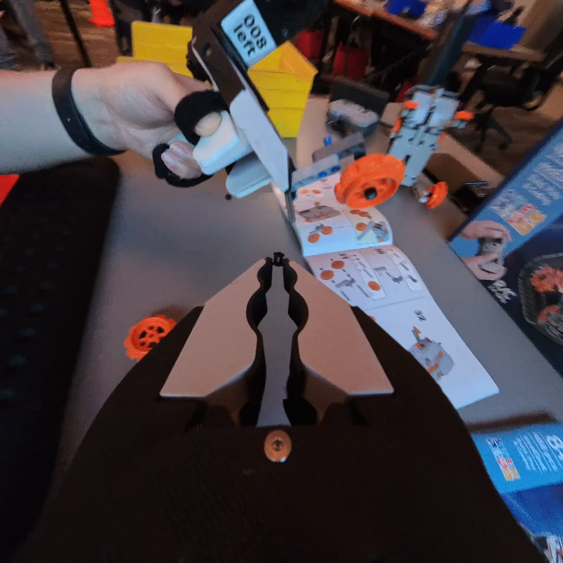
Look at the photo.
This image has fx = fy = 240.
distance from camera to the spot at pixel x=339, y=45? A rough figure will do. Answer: 302 cm
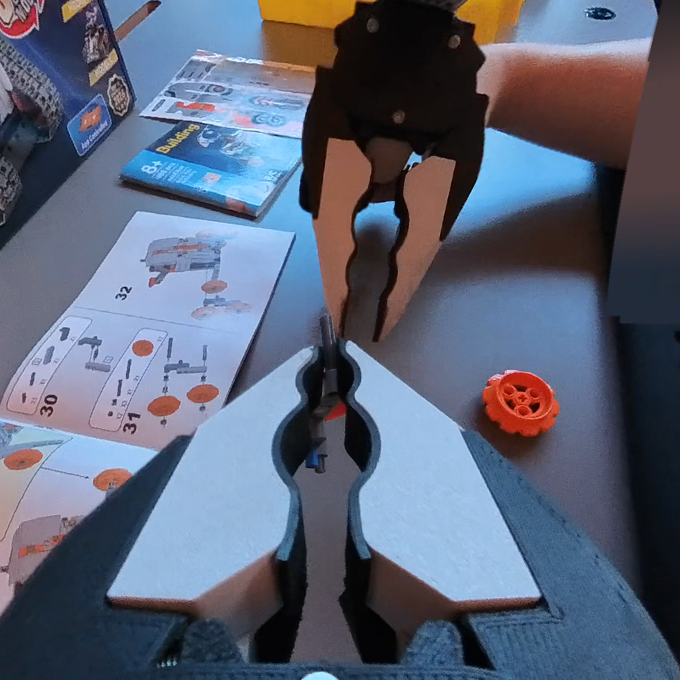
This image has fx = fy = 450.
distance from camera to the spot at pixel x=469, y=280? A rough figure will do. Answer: 31 cm
